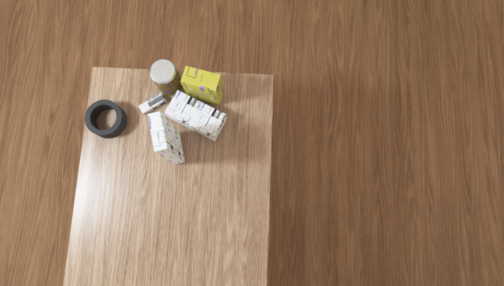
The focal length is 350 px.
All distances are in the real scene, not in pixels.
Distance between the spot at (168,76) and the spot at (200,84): 10cm
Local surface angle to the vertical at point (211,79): 90°
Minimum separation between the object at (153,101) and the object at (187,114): 3cm
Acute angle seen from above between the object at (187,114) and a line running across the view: 27°
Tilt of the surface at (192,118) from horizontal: 0°
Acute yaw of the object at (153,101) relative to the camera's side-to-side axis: 33°
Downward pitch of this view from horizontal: 79°
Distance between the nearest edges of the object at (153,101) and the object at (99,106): 5cm
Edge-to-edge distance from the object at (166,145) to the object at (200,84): 11cm
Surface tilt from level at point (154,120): 0°
